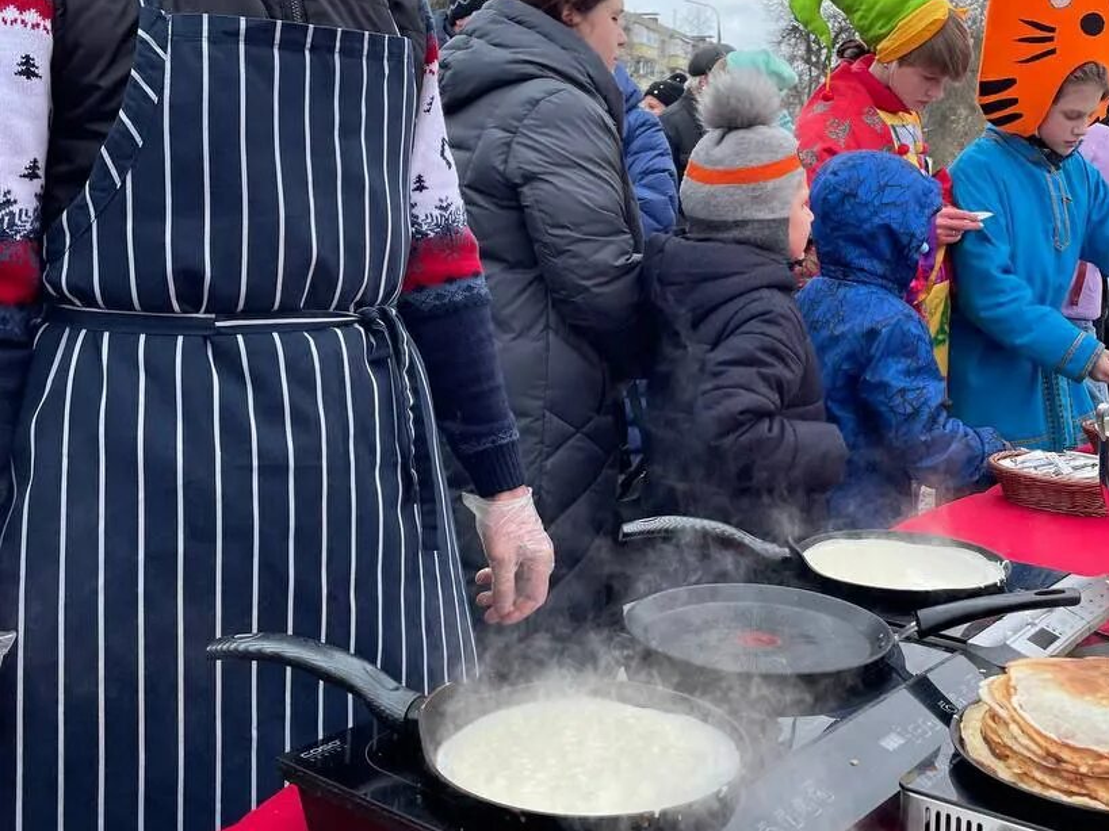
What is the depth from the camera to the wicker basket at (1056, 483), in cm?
212.7
